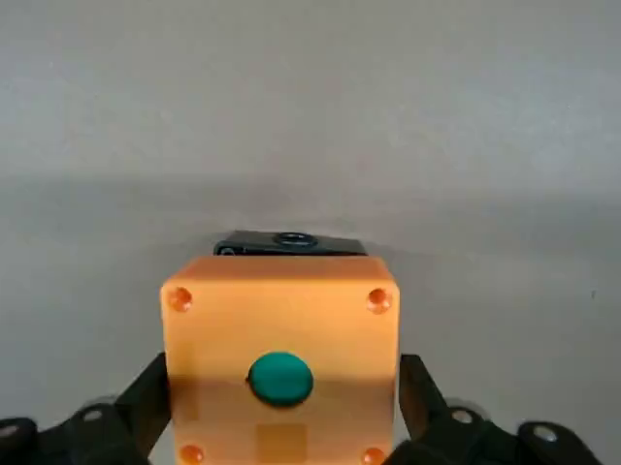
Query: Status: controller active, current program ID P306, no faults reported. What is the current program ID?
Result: The current program ID is P306.
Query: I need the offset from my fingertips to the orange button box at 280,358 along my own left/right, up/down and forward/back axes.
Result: left by 0.1 cm; up by 1.5 cm; back by 3.2 cm
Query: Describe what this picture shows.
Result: A black gripper is around an orange box with a round green button on its face, with a dark object behind it and a plain grey surface in the background.
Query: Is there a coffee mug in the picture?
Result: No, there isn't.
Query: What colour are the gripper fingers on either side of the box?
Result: The gripper fingers are black.
